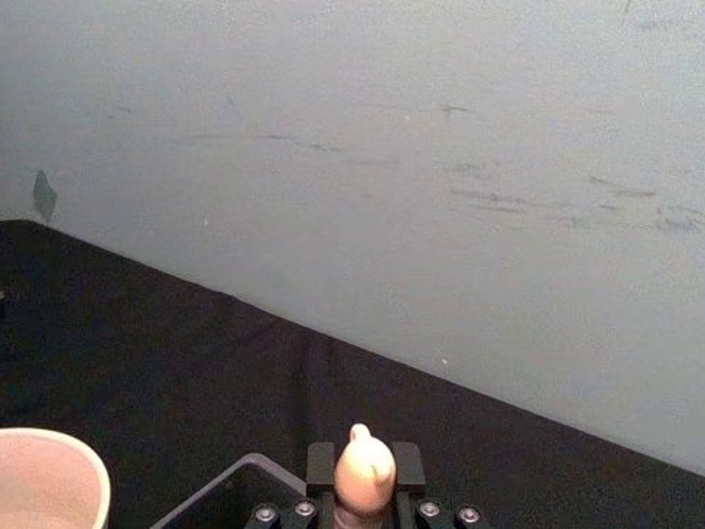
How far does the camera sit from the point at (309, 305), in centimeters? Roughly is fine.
55 cm.

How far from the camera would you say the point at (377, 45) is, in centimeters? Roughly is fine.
43 cm.

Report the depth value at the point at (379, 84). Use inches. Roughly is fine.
17 in.

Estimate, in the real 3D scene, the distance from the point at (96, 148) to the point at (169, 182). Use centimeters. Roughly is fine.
13 cm.

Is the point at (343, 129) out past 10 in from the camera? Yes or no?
Yes.

